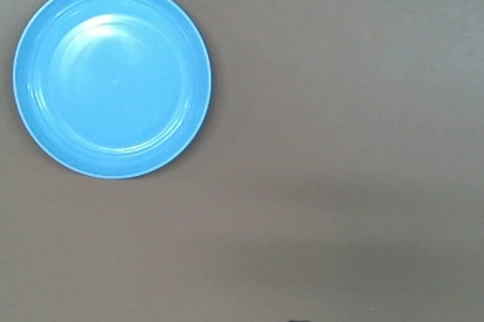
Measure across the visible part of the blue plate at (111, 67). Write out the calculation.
True size ≈ 19.9 cm
Opposite edges: (13, 78), (210, 78)
Size in pixels = 210 − 13 = 197 px
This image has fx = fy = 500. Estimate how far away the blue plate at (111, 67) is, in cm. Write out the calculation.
Distance = focal length × true size / size in pixels = 500 × 19.9 / 197 = 50.5 cm
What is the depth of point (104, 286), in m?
0.567
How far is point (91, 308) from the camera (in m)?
0.572
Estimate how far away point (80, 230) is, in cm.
55.5
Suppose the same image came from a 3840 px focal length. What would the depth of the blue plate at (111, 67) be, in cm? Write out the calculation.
Distance = focal length × true size / size in pixels = 3840 × 19.9 / 197 = 387.9 cm
